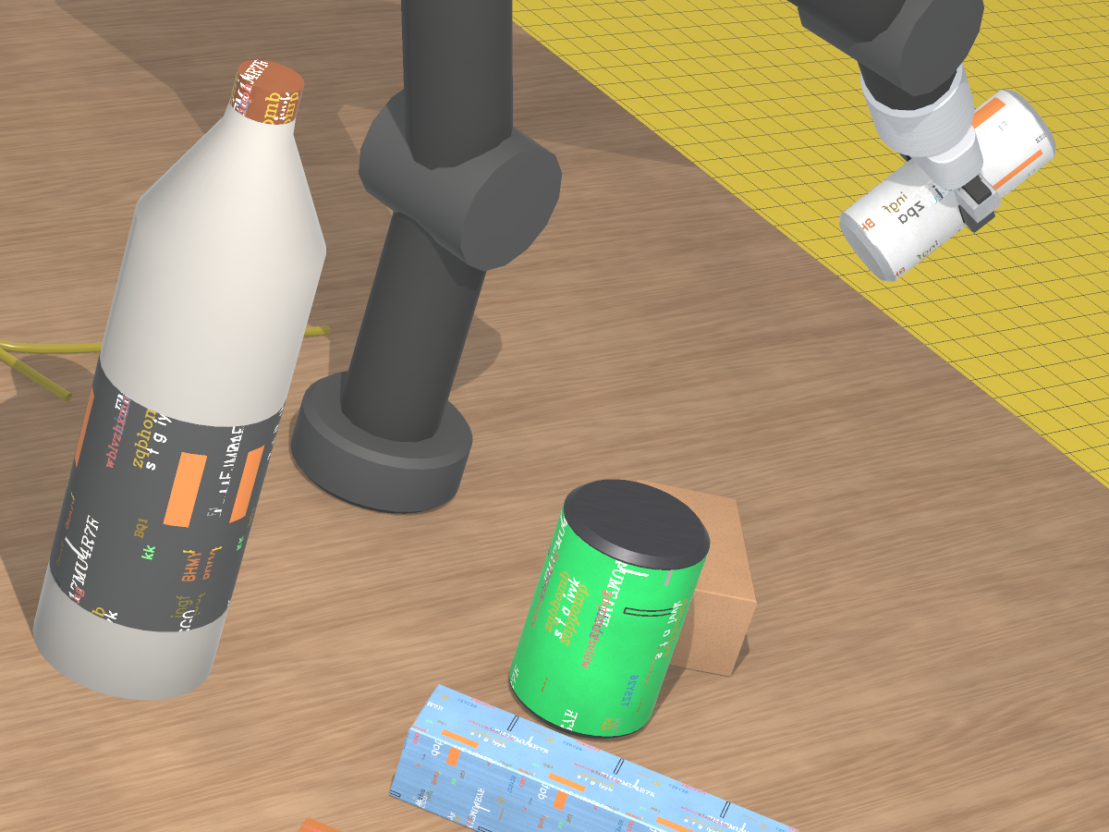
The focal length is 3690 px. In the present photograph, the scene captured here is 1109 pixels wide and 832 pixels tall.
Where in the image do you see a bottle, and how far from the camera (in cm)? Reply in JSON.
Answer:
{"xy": [186, 403], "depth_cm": 165.9}

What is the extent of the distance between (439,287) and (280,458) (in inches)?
5.57

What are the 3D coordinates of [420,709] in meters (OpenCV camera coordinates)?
(-0.065, 0.143, 1.798)

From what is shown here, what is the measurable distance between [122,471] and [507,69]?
299 millimetres

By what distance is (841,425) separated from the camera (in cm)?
216.3

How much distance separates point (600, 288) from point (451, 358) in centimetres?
31.6

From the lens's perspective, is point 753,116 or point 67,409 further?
point 753,116

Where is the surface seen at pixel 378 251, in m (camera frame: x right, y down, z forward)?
(-0.104, -0.097, 2.190)

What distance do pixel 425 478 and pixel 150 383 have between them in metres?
0.302

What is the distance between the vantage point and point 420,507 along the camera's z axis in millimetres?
1945

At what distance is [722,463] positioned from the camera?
2.086 metres

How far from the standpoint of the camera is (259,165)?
1.626m

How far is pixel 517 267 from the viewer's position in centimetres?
222.2

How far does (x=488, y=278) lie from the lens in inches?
86.59

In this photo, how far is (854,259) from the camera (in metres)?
3.852

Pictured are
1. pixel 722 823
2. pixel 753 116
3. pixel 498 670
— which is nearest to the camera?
pixel 722 823

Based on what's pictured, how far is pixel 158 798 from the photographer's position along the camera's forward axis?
168.1cm

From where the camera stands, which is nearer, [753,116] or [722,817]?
[722,817]
